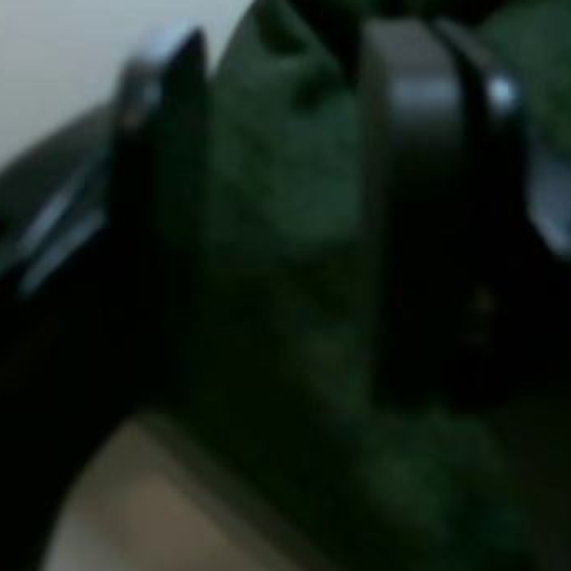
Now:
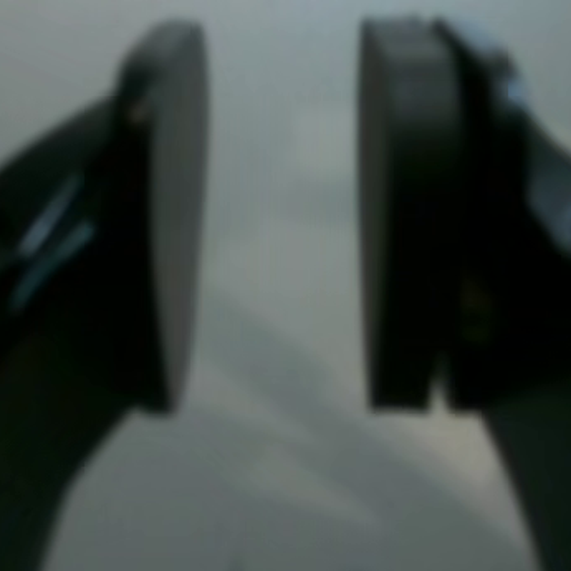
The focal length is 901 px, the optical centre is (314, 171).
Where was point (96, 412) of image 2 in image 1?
on the gripper
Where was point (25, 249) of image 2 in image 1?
on the gripper
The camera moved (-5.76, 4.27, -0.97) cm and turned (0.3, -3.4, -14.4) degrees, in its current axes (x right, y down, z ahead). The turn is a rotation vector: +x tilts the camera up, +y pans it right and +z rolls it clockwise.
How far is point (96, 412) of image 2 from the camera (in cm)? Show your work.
Same point in image 1: it moves with the camera, so can't triangulate
Depth by eye ≈ 9.8 cm
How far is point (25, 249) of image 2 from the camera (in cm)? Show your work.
Same point in image 1: it moves with the camera, so can't triangulate
Depth by eye ≈ 7.9 cm
